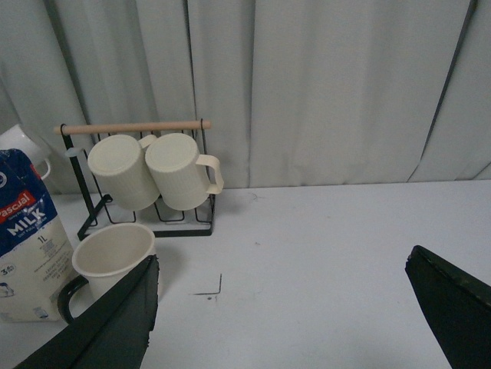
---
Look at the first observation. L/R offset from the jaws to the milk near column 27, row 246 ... 234 mm left
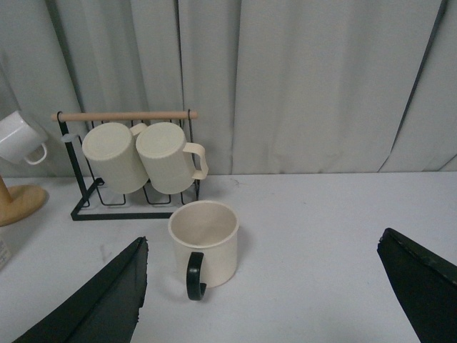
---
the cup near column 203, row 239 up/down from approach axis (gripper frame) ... 246 mm down
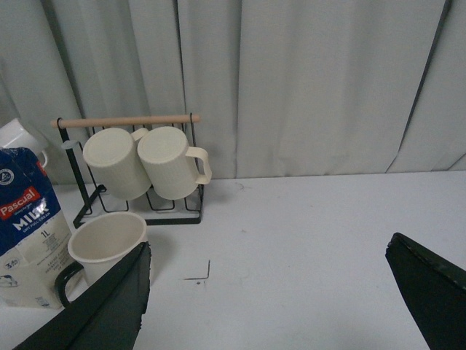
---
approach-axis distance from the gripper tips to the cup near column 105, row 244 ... 231 mm
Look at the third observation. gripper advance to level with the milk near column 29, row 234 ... 167 mm
